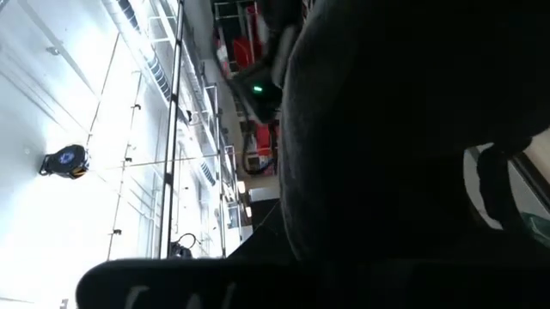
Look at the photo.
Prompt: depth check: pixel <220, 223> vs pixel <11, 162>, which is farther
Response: Pixel <220, 223>

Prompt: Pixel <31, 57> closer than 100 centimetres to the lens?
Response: No

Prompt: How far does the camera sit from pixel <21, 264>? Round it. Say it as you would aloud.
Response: Two hundred seven centimetres

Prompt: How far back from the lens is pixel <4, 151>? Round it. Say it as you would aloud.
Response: Two hundred eight centimetres

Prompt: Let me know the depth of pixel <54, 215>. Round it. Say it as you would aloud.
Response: Two hundred forty centimetres

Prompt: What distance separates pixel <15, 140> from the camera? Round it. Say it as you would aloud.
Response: Two hundred eighteen centimetres

